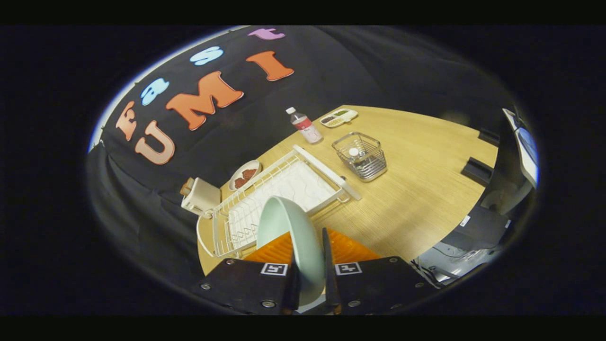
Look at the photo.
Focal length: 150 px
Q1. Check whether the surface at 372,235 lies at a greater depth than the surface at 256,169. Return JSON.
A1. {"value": false}

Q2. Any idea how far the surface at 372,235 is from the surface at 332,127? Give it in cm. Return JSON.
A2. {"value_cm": 50.2}

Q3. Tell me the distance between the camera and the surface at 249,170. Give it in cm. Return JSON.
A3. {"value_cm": 65.9}

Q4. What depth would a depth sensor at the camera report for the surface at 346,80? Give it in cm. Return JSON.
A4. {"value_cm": 74.0}

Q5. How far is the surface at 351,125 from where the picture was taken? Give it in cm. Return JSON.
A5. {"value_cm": 52.6}

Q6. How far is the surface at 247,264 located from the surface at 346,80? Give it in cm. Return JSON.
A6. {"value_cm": 101.7}

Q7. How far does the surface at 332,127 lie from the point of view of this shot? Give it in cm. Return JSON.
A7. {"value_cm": 59.9}

